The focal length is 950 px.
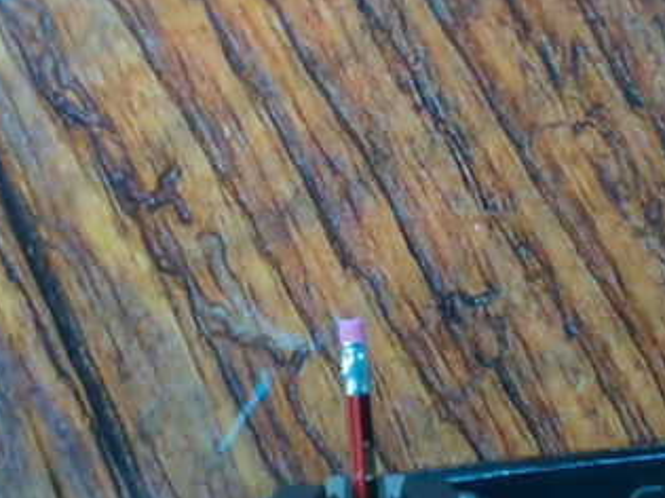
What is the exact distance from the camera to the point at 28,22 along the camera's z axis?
12.14 inches

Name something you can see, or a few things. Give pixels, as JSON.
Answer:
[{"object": "pencil", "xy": [355, 414]}]

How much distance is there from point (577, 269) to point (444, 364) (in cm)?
5.2

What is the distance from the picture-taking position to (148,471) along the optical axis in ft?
1.011

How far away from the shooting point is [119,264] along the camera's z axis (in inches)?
12.10

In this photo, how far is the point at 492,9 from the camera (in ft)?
0.976

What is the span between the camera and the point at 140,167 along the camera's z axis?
306 mm

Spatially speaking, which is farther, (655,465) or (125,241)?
(125,241)

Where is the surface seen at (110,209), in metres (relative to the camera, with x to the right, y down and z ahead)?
(-0.070, -0.012, 0.307)

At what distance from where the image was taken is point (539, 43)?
0.296m

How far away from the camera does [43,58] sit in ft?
1.011

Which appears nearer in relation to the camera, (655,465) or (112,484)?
(655,465)

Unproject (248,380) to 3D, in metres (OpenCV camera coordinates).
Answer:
(-0.027, 0.042, 0.305)

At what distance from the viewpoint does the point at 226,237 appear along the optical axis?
304mm

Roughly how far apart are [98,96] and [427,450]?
154 millimetres

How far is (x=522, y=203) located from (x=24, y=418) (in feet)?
0.566

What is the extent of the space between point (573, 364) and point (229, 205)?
4.71 inches
